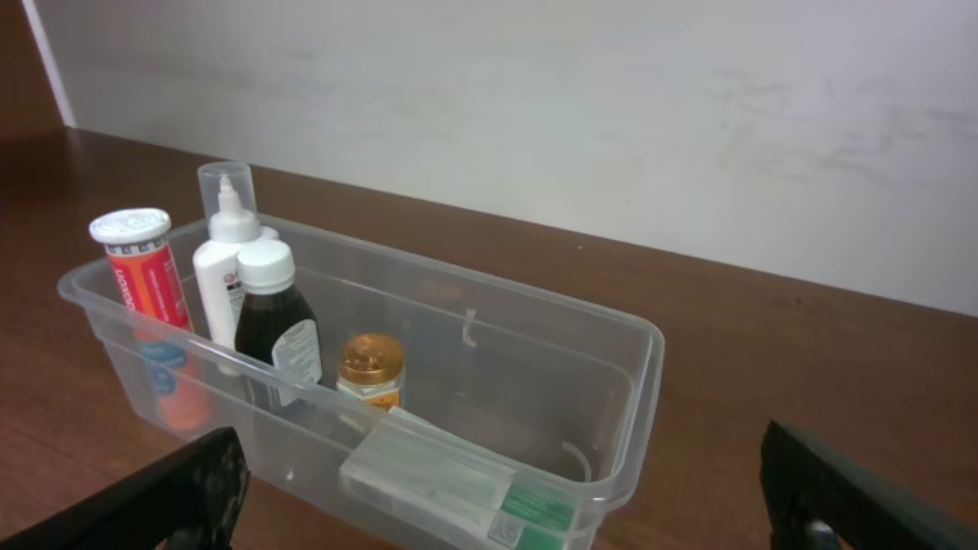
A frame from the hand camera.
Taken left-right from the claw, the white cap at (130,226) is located 7.2 inches left.
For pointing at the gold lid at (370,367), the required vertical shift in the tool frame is down.
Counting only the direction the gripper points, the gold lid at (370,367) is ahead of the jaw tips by 7.3 inches.
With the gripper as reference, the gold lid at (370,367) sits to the left.
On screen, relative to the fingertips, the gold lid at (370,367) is higher.
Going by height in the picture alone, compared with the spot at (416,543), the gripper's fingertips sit higher.
